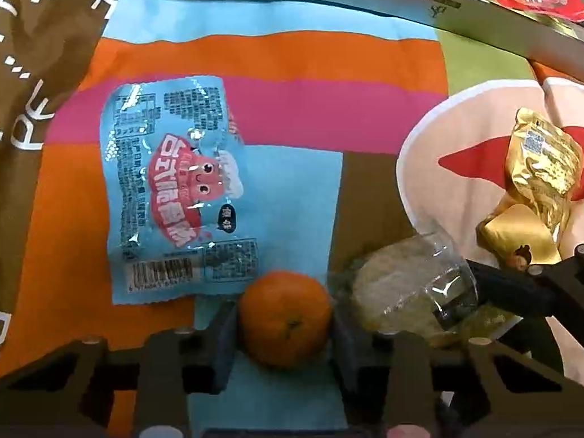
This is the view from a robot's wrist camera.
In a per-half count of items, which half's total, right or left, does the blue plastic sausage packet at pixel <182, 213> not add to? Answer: right
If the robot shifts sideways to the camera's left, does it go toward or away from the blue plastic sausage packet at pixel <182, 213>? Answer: toward
